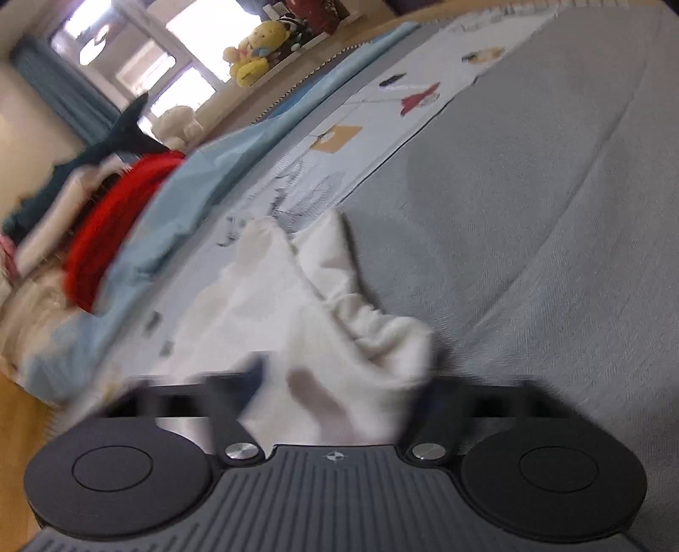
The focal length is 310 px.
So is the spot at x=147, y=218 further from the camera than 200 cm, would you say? no
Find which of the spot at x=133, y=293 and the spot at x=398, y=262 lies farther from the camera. the spot at x=133, y=293
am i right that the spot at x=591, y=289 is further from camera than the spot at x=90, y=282 no
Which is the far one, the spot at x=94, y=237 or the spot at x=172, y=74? the spot at x=172, y=74
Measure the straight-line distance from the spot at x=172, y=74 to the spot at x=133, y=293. 180.2 cm
